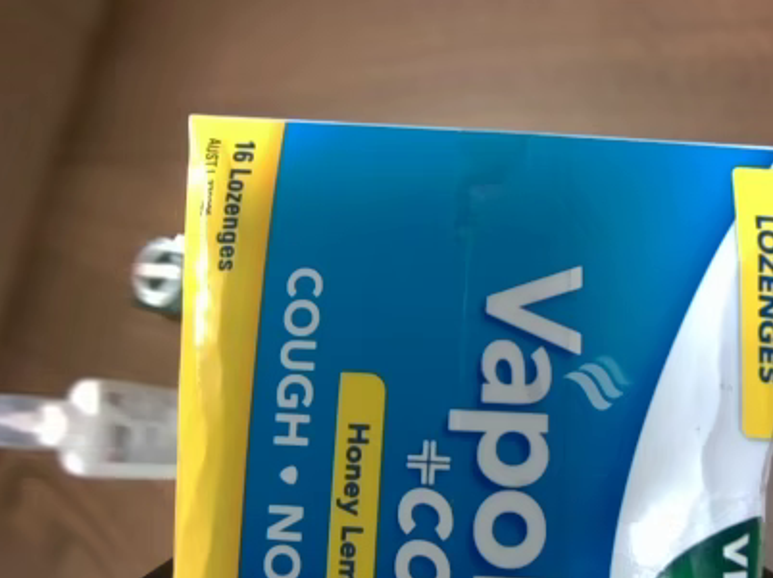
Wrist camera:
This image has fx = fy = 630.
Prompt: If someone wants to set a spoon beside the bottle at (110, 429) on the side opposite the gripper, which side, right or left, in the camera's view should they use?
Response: left

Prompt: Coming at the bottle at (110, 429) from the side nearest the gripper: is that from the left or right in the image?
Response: right

